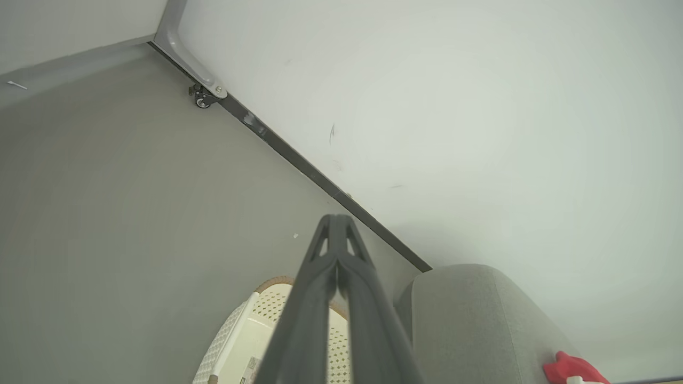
> I need to know if pixel [483, 238] is closer than 40 centimetres to the camera. (yes/no)
No
> I need to know if pixel [174, 34] is closer than 130 centimetres to the camera. (yes/no)
Yes
> I need to know if pixel [381, 244] is closer than 240 centimetres to the camera. (yes/no)
Yes
> I need to know if pixel [515, 255] is closer than 50 centimetres to the camera. (yes/no)
No
> I need to know if pixel [164, 221] is closer than 20 centimetres to the camera. (yes/no)
No
